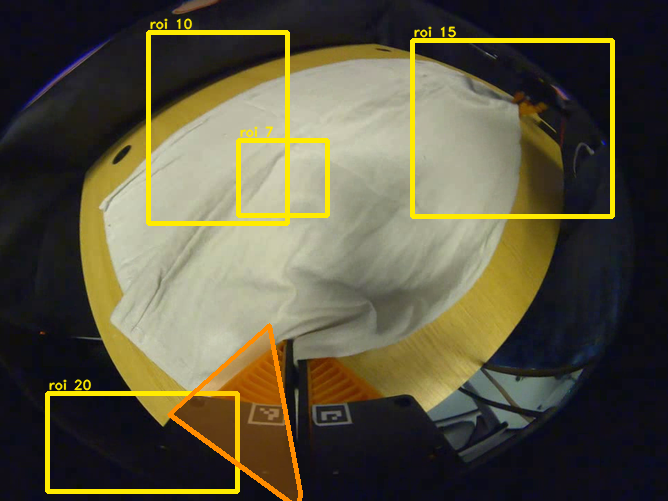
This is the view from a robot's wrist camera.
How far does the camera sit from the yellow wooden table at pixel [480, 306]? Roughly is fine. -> The estimated depth of the yellow wooden table at pixel [480, 306] from the camera is 16 cm.
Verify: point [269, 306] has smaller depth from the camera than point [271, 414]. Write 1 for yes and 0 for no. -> 0
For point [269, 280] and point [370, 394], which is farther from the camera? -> Of point [269, 280] and point [370, 394], the one farther from the camera is point [269, 280].
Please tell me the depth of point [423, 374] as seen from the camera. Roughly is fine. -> Point [423, 374] sits 14 cm from the camera.
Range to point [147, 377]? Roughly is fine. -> From where the picture was taken, point [147, 377] is about 14 cm away.
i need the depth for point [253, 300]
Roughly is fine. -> In camera coordinates, point [253, 300] has a depth of 16 cm.
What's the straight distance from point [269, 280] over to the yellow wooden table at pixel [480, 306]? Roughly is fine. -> Point [269, 280] and the yellow wooden table at pixel [480, 306] are 18 cm apart.
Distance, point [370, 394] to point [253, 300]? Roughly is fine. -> Taking depth into account, point [370, 394] and point [253, 300] are 11 cm apart.
